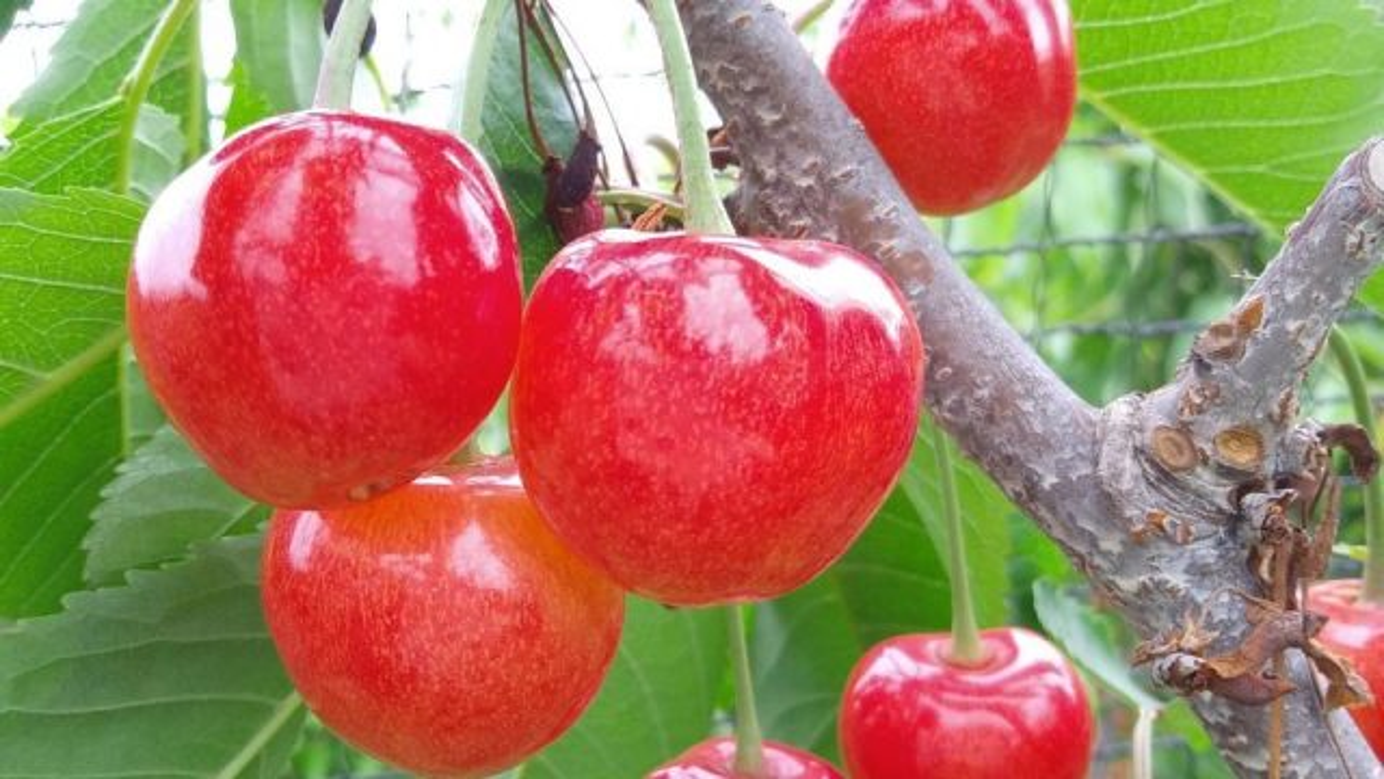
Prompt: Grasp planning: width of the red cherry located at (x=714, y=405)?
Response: Roughly 0.025 meters.

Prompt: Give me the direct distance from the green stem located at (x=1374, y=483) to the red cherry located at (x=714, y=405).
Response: Roughly 0.087 meters.

